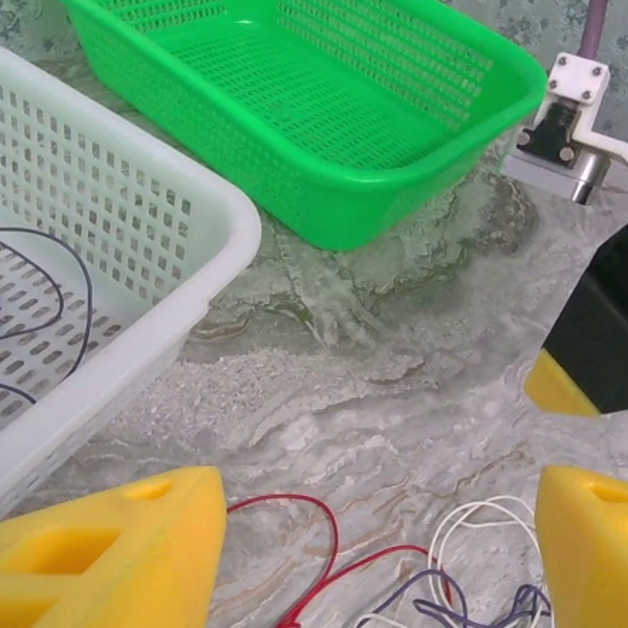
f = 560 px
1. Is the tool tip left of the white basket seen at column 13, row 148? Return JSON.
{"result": false}
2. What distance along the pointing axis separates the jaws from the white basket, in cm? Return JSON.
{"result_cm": 25.3}
